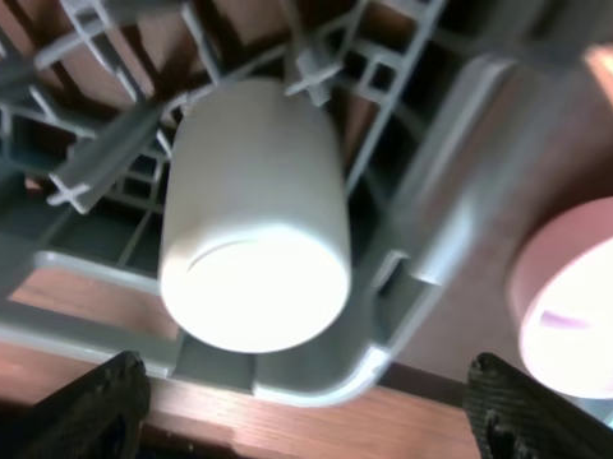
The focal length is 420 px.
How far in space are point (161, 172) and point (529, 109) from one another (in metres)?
0.153

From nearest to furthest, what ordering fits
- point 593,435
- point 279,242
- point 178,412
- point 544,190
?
1. point 593,435
2. point 279,242
3. point 544,190
4. point 178,412

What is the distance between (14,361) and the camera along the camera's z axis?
27.8 cm

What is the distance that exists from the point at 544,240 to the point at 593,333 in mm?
93

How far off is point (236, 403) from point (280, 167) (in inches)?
9.38

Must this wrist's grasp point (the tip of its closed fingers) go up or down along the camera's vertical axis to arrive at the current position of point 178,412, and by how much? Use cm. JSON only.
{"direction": "down", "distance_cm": 10.5}

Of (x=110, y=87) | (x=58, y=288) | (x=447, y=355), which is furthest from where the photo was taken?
(x=447, y=355)

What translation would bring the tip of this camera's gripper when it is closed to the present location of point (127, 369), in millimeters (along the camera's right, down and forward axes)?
(-36, -4, -8)

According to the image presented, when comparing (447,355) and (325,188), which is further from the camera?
(447,355)

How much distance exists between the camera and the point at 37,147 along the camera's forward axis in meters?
0.196

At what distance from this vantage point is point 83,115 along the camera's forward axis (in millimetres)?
191

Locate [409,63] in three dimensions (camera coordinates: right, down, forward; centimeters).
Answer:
(4.3, -7.0, 17.5)

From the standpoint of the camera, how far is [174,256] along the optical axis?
115mm

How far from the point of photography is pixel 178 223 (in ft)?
0.393

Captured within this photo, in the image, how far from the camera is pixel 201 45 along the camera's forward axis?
0.538ft

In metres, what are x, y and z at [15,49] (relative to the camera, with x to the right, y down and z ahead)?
(-0.120, -0.074, 0.168)

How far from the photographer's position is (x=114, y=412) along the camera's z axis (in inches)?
3.21

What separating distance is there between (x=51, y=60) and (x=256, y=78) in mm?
83

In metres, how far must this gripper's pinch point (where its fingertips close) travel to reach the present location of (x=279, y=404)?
0.237

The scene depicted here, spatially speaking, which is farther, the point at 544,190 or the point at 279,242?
the point at 544,190

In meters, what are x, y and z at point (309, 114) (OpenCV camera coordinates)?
(0.001, -0.044, 0.157)

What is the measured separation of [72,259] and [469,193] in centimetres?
14.7

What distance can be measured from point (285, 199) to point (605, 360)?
0.245 metres

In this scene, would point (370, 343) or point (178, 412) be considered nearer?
point (370, 343)

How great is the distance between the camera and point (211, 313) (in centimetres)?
12.3

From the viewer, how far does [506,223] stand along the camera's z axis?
0.231 meters

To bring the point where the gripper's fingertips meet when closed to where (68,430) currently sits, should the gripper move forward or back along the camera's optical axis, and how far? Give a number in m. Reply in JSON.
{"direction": "back", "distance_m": 0.028}
